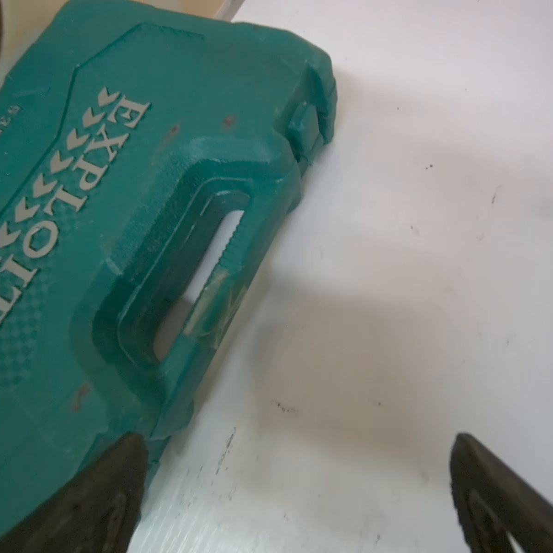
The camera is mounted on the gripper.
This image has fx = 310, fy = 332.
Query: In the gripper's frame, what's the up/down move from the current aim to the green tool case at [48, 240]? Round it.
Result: 4 cm up
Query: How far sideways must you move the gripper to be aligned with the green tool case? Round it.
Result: 11 cm left
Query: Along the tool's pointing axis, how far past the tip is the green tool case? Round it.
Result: 7 cm
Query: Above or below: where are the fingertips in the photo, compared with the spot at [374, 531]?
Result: above
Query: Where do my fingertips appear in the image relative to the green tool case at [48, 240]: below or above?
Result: below
